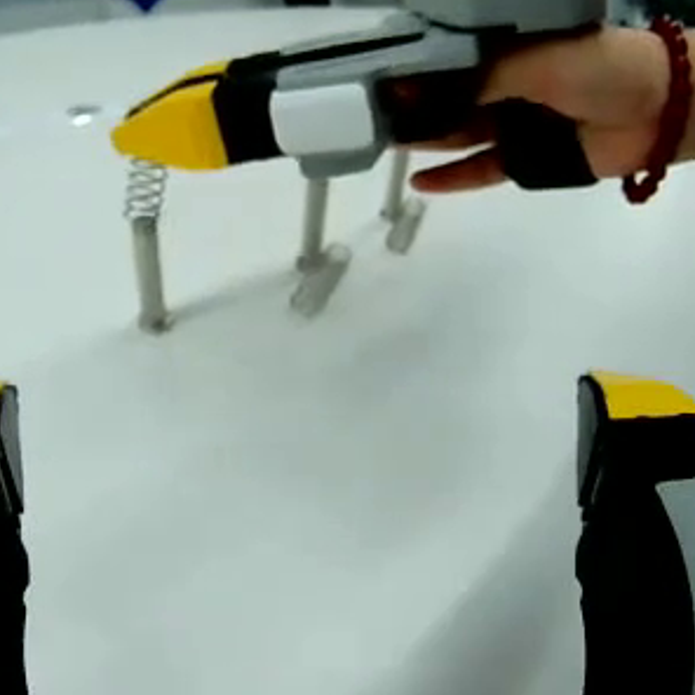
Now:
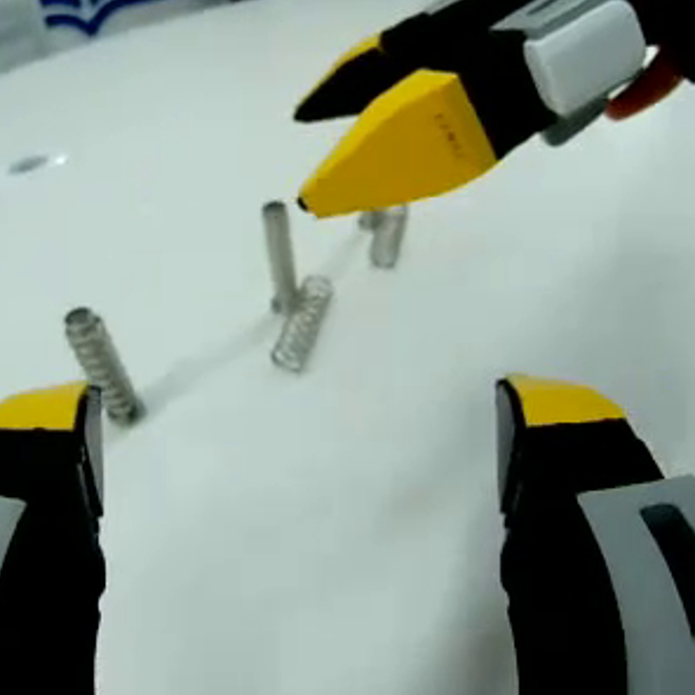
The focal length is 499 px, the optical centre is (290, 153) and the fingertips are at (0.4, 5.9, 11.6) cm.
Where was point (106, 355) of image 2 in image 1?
[154, 261]
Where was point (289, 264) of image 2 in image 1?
[319, 230]
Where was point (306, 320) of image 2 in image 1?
[326, 276]
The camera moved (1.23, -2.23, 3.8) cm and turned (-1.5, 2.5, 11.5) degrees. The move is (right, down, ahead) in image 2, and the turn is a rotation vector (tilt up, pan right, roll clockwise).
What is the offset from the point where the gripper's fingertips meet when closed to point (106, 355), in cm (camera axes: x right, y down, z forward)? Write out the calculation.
Same point in image 1: (154, 261)
Lens distortion: too large to triangulate
Depth ≈ 16.6 cm
Right of the camera ≈ -6.8 cm
Down from the camera ≈ 7.5 cm
Offset = (right, down, depth) − fingertips = (-6.8, 7.5, 16.6) − (0.4, 5.9, 11.6) = (-7.2, 1.6, 5.0) cm
Between the fingers? no
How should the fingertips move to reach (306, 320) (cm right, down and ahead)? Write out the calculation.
Same point in image 1: (326, 276)
Lens distortion: small
Without the rotation = (326, 276) rotated by (1.5, -2.5, -11.5) degrees = (326, 255)
Parallax in y = 255 − 320 = -65 px
Pixels from centre = 255 − 153 = 102 px
Depth = (focal length × move down − pixels from centre × move ahead) / parallax = (499 × (-2.23) − 102 × 3.8) / (-65) = (-1112.77 − 387.6) / (-65) = -1500.37 / (-65) = 23.1 cm
Right of the camera ≈ 0.8 cm
Down from the camera ≈ 8.1 cm
Offset = (right, down, depth) − fingertips = (0.8, 8.1, 23.1) − (0.4, 5.9, 11.6) = (0.4, 2.2, 11.5) cm
Between the fingers? no
